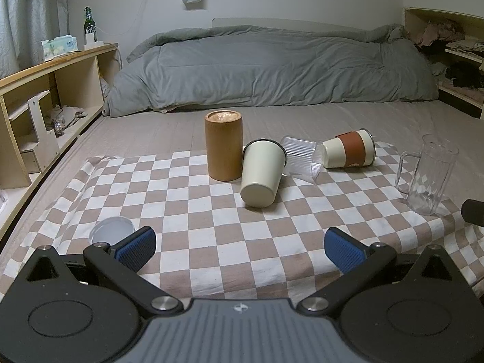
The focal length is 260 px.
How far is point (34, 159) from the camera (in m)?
0.53
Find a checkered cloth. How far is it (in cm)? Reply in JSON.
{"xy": [218, 247], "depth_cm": 34.1}
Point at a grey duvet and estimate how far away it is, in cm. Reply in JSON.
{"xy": [226, 65], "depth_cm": 108.4}
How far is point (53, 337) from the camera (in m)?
0.04
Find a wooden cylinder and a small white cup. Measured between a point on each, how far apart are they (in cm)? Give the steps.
Wooden cylinder: at (222, 124), depth: about 43.0 cm
Small white cup: at (264, 162), depth: about 41.9 cm
Difference across the image: about 9.5 cm
Depth difference = 43.0 - 41.9 = 1.1 cm
Distance = sqrt(difference across the image^2 + depth difference^2) = sqrt(9.5^2 + 1.1^2) = 9.6 cm
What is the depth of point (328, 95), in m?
1.15
